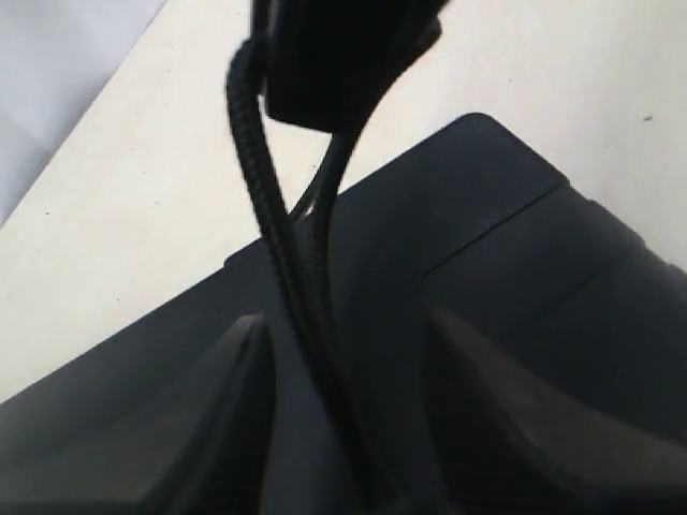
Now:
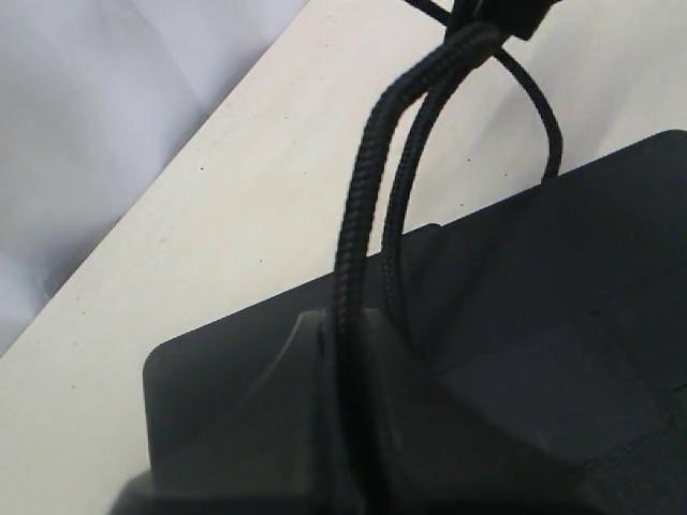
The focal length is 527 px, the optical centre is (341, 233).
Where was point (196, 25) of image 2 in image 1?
[20, 65]
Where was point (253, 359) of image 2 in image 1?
[91, 403]
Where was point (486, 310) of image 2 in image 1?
[316, 308]
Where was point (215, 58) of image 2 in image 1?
[49, 97]
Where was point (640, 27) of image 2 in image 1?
[451, 25]
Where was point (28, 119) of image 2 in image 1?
out of view
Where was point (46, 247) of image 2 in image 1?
out of view
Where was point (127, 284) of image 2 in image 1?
out of view
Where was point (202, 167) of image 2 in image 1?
[48, 212]
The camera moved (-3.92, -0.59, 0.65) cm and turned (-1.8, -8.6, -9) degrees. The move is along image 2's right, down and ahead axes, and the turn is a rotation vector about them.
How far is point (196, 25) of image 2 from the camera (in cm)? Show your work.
In image 1: (20, 65)
Lens distortion: small
Corrected for the turn = (20, 65) rotated by (1.8, 8.6, 9) degrees = (146, 20)
Disparity in x = 146 - 196 = -50 px
Pixels from centre = 146 - 341 = -195 px
Depth = (focal length · move right - pixels from centre · move ahead) / disparity = (527 · (-3.92) - (-195) · 0.65) / (-50) = (-2065.84 - (-126.75)) / (-50) = -1939.09 / (-50) = 38.8 cm
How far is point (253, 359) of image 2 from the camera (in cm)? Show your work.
In image 1: (91, 403)
Lens distortion: small
Corrected for the turn = (91, 403) rotated by (1.8, 8.6, 9) degrees = (163, 343)
Disparity in x = 163 - 253 = -90 px
Pixels from centre = 163 - 341 = -178 px
Depth = (focal length · move right - pixels from centre · move ahead) / disparity = (527 · (-3.92) - (-178) · 0.65) / (-90) = (-2065.84 - (-115.7)) / (-90) = -1950.14 / (-90) = 21.7 cm
